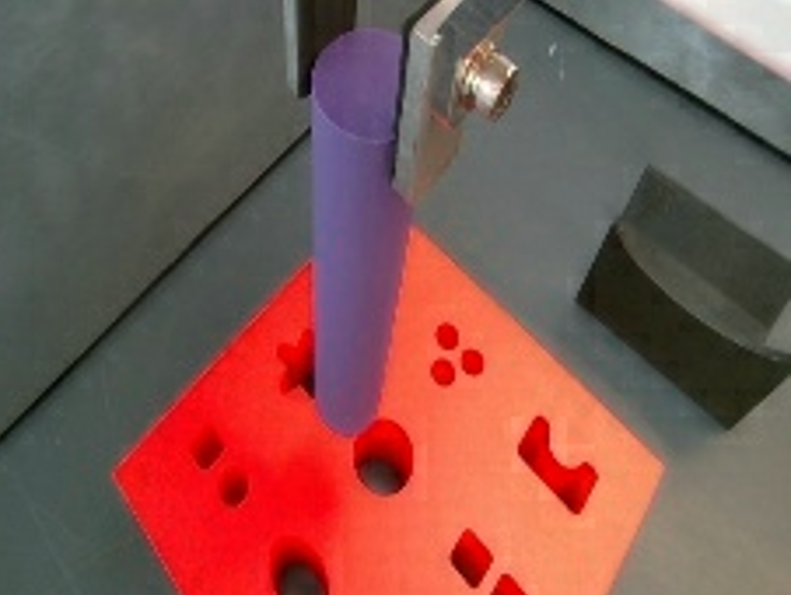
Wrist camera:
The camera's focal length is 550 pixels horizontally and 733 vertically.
### Suppose the purple rod near (362, 264) were placed in the red block near (498, 502)'s spot. Would it appear smaller in the camera image than it does now?
1. no
2. yes
2

### In a camera frame with z pointing forward, is the z-offset from the purple rod near (362, 264) to the red block near (498, 502) positive or negative?
1. negative
2. positive
2

### Which way, rightward or leftward in the camera's view, must the red block near (498, 502) be slid to knock into the purple rod near (362, 264)?
1. rightward
2. leftward
2

### Were the red block near (498, 502) swapped with the purple rod near (362, 264), would the red block near (498, 502) move toward the right side of the frame?
1. yes
2. no
2

